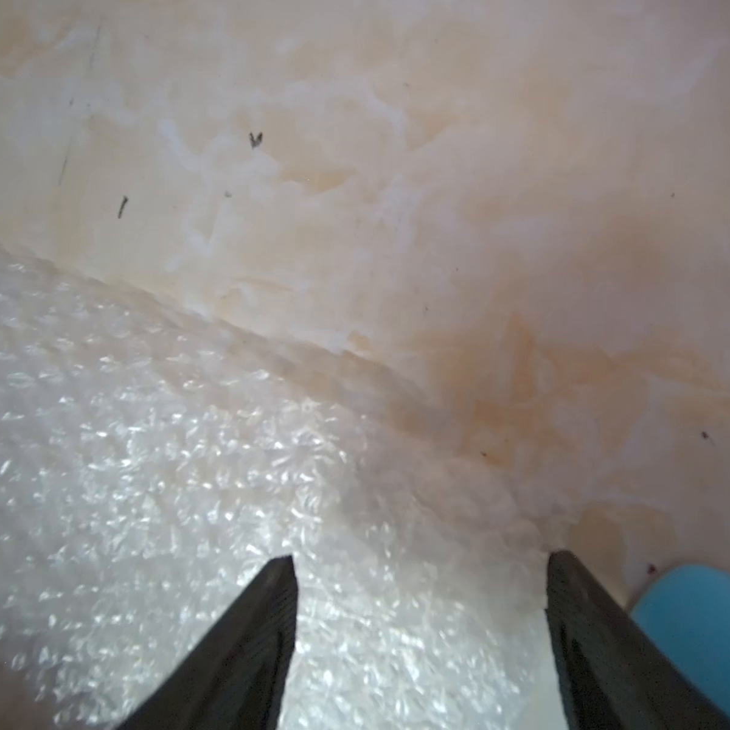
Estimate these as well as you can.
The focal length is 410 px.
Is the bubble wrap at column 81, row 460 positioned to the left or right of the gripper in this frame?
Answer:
Left
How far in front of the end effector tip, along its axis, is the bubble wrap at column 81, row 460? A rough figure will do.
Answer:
About 0.04 m
